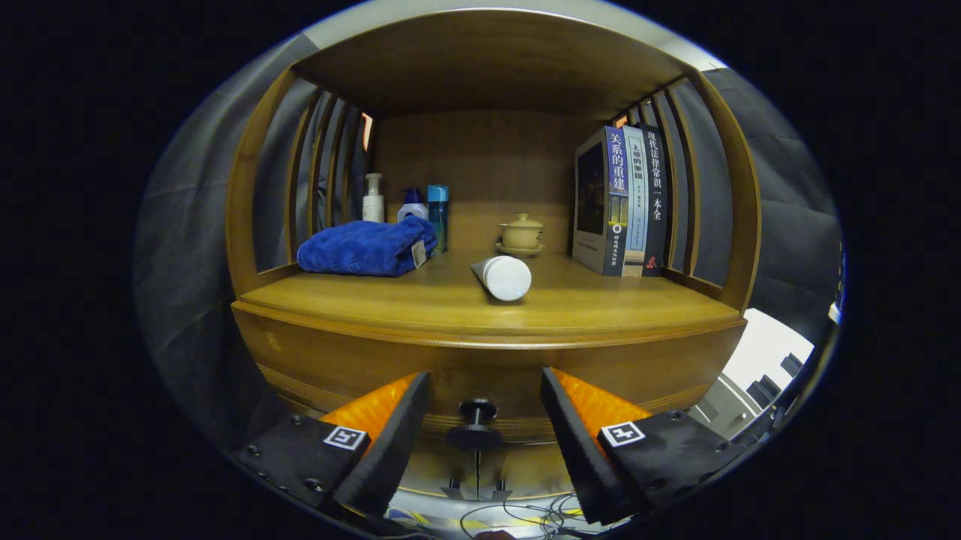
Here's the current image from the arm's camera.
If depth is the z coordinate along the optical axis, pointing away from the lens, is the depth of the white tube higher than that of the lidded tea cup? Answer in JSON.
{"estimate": "no"}

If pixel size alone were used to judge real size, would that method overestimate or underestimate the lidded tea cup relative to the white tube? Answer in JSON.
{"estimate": "underestimate"}

